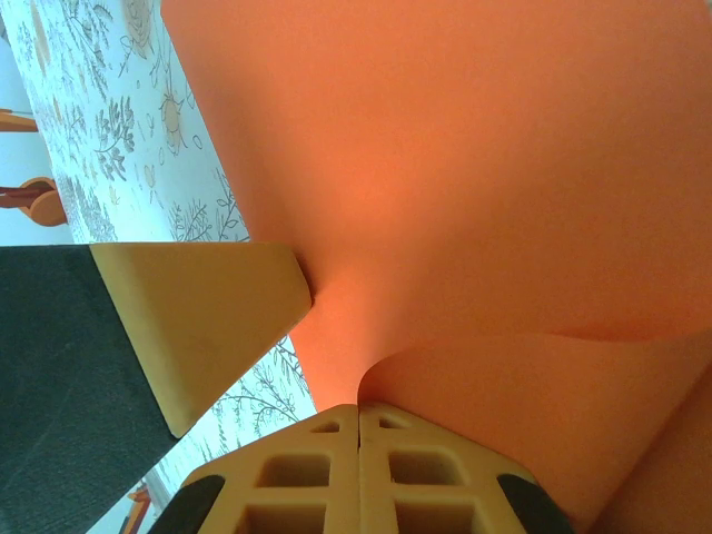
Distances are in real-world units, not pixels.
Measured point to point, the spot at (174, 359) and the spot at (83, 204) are 350 millimetres apart.
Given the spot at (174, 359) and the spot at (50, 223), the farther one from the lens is the spot at (50, 223).
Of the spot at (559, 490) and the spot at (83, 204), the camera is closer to the spot at (559, 490).
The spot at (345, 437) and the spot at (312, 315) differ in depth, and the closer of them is the spot at (345, 437).
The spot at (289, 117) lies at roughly 88 millimetres from the camera.
